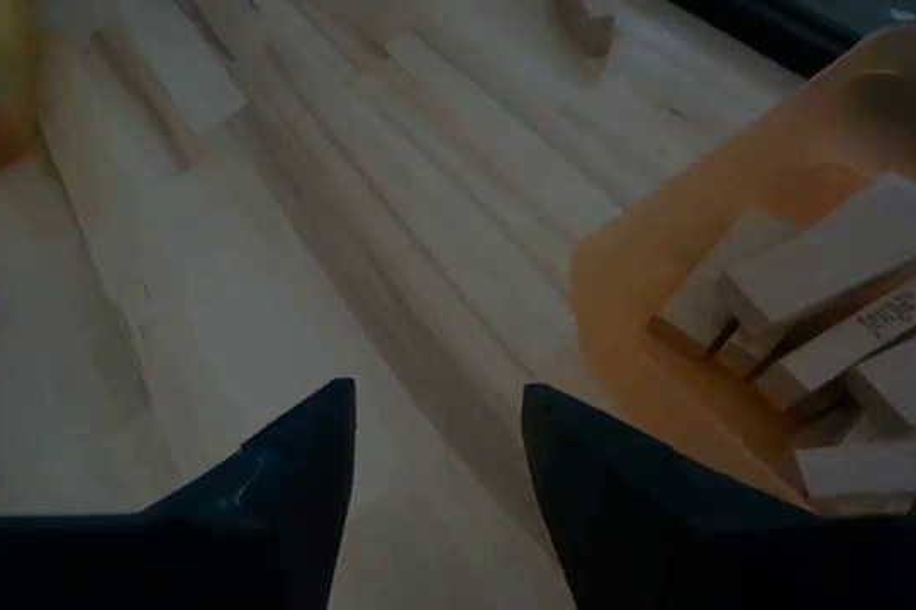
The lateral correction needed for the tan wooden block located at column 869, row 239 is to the right.
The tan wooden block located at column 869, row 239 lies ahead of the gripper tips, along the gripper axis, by 3.9 in.
